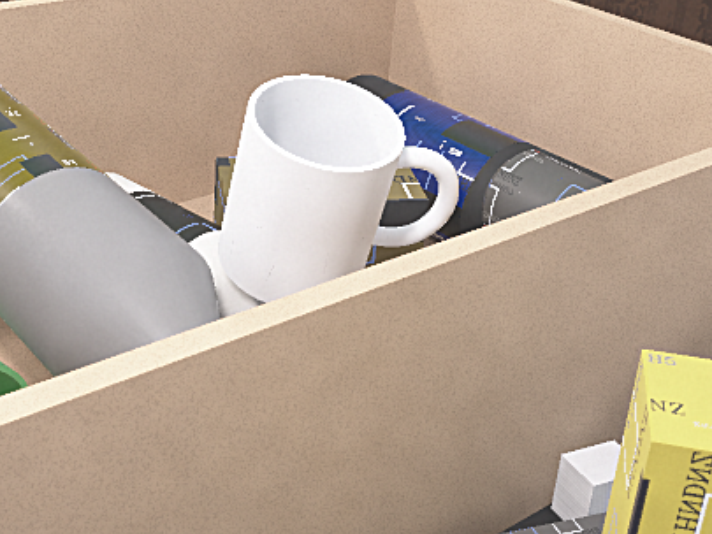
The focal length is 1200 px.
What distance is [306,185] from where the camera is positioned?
52.8 centimetres

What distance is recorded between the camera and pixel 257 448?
0.449 metres

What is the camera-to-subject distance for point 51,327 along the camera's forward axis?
52.9cm

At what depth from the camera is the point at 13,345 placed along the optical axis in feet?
2.304

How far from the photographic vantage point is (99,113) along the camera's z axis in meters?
0.806

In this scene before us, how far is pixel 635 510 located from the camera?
0.348m

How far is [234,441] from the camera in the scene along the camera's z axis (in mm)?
439

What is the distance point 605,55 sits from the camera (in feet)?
2.676
